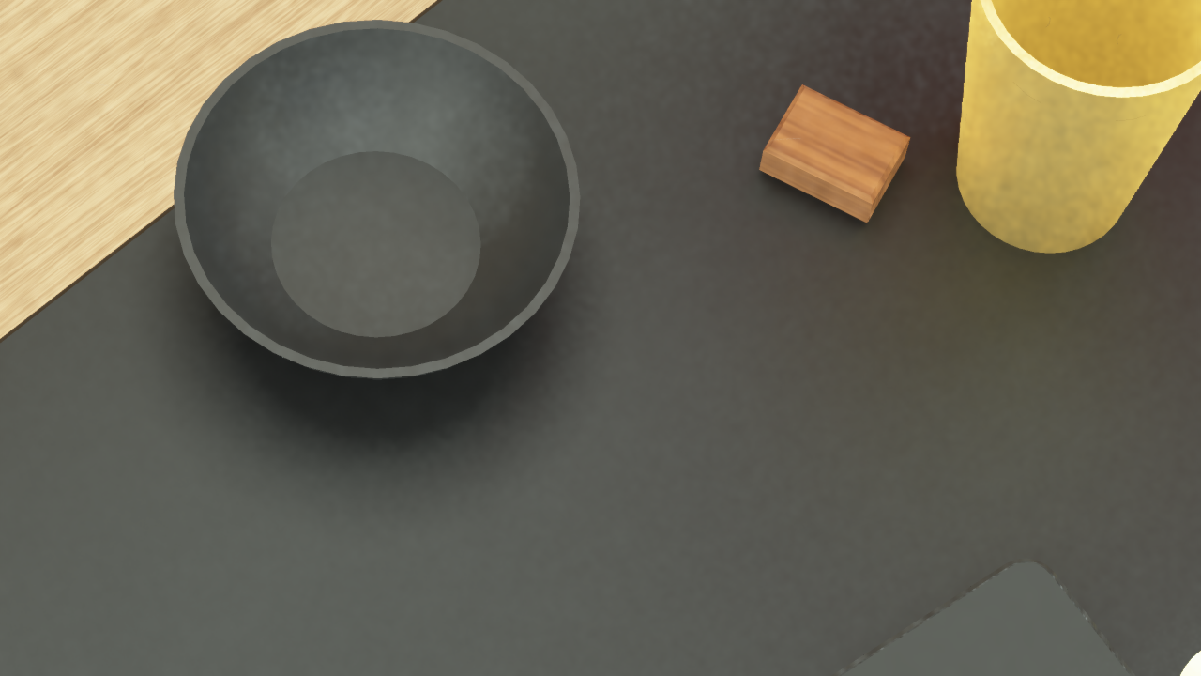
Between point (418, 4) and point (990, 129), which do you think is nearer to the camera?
point (990, 129)

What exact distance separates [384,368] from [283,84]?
102 millimetres

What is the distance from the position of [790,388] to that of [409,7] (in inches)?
24.53

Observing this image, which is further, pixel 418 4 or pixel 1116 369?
pixel 418 4

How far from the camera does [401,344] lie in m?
1.154

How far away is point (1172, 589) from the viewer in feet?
3.750

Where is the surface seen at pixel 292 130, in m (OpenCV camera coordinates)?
(-0.091, -0.061, 1.177)

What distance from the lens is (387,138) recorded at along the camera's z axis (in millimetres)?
1185

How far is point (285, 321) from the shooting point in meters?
1.152

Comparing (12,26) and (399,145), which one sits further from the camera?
(12,26)

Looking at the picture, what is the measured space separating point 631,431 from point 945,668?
11.6 cm

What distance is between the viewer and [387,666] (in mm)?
1117

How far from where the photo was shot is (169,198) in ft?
5.594

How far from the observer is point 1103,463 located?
3.804ft

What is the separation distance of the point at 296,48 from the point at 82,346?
0.353ft

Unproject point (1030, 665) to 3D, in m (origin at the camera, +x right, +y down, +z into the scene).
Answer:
(0.121, 0.092, 1.121)

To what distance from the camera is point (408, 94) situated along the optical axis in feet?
3.874
